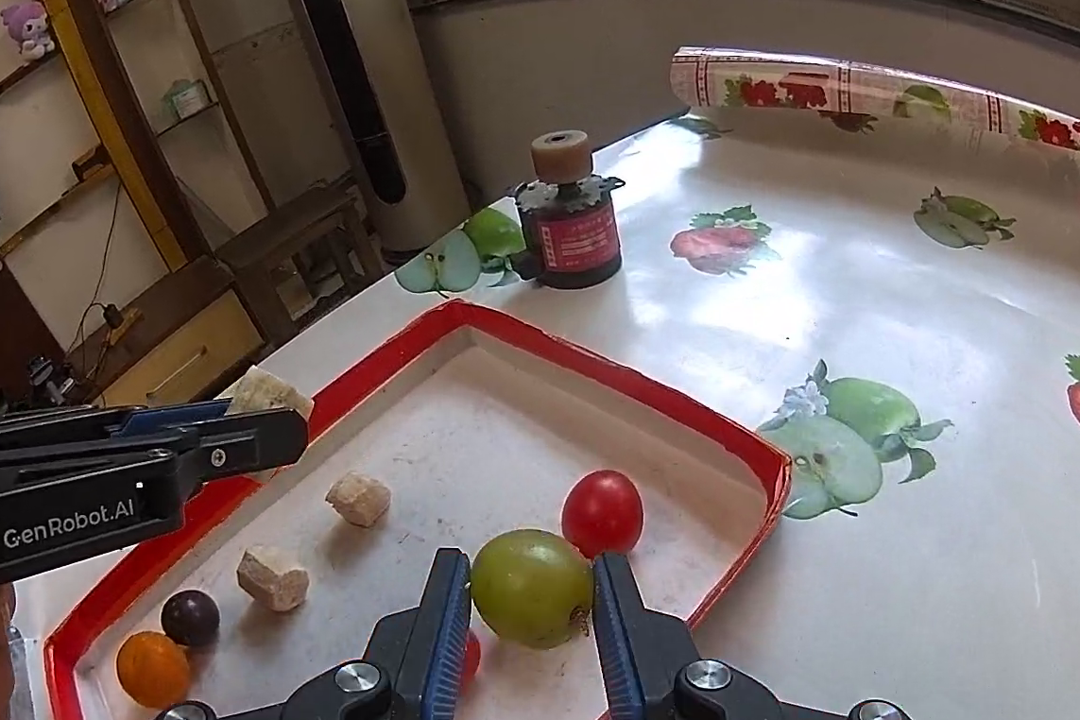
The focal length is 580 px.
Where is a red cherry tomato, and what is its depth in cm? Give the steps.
Pixel: (604, 513)
Edges: (562, 520), (643, 507)
Apparent size = sqrt((643 - 562)^2 + (520 - 507)^2) = 82 px
True size: about 2.9 cm
Depth = focal length * true size / apparent size = 580 * 2.9 / 82 = 20.5 cm
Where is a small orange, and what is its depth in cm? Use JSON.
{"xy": [153, 669], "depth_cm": 18.9}
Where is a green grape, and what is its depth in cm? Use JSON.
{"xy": [531, 589], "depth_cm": 10.9}
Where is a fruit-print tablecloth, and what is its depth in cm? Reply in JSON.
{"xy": [937, 570], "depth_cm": 17.6}
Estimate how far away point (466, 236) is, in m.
0.386
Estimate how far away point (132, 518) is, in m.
0.102
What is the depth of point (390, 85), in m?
1.623
